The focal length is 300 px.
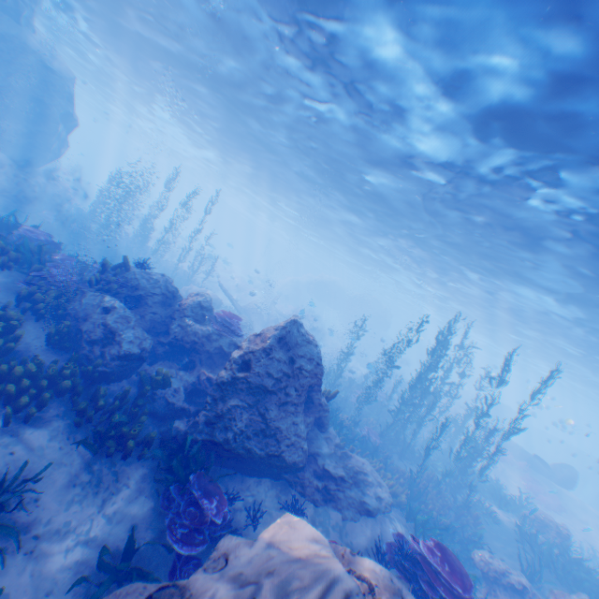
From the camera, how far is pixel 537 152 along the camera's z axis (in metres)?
9.07

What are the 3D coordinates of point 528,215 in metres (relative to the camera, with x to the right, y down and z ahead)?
(9.26, -3.39, 12.12)

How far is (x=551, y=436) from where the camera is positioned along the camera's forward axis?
44500mm

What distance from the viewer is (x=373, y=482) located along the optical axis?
9.05 m

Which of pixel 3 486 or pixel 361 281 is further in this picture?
pixel 361 281

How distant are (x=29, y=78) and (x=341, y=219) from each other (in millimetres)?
22711

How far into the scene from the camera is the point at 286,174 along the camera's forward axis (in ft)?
79.8

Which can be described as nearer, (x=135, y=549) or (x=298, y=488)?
(x=135, y=549)

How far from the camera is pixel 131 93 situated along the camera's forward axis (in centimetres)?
2736

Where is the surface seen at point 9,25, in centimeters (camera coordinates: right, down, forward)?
(-1535, -1451, 1588)

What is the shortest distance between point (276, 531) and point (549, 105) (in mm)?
11188

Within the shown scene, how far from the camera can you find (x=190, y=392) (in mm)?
8898

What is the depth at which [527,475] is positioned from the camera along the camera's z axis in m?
23.8

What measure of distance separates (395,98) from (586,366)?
32.1m

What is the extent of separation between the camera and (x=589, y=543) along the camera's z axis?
1995 cm

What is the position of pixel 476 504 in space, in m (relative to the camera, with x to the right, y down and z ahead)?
(9.10, 10.54, 15.37)

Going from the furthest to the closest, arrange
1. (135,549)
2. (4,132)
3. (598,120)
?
(4,132) → (598,120) → (135,549)

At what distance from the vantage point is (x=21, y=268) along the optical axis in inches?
359

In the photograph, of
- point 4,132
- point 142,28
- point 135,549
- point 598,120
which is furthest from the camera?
point 4,132

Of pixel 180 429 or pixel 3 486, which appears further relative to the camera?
pixel 180 429

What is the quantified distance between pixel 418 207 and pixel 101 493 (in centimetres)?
1766

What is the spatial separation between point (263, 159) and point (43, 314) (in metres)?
20.3

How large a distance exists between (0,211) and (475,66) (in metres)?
23.0
